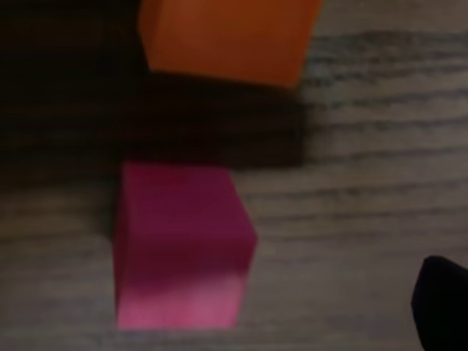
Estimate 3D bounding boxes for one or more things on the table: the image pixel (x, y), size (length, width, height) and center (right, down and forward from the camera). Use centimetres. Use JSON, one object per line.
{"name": "pink cube", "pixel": [185, 240], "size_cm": [2.6, 2.5, 2.7], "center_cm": [-1.4, 1.4, 10.9]}

